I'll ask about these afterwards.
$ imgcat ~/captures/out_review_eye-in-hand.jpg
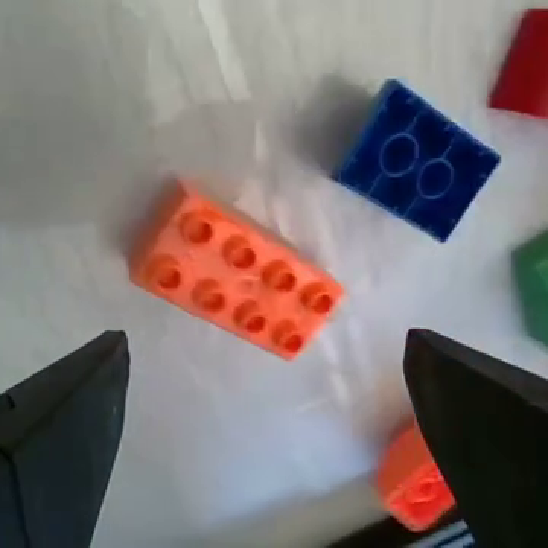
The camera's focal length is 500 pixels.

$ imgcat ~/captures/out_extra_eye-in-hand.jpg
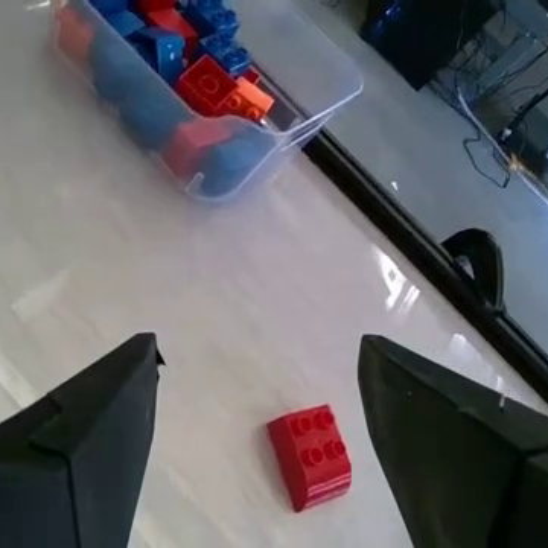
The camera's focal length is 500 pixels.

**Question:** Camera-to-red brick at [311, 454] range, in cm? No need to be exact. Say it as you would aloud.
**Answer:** Twenty-six centimetres

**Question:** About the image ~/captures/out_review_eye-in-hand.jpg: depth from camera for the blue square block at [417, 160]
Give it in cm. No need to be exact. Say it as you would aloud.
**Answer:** Fifteen centimetres

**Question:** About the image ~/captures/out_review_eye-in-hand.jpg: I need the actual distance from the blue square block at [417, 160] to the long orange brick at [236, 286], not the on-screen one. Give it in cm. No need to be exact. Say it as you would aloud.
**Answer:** Seven centimetres

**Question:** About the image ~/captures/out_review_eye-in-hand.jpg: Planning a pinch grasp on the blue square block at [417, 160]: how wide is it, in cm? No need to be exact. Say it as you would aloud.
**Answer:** Three centimetres

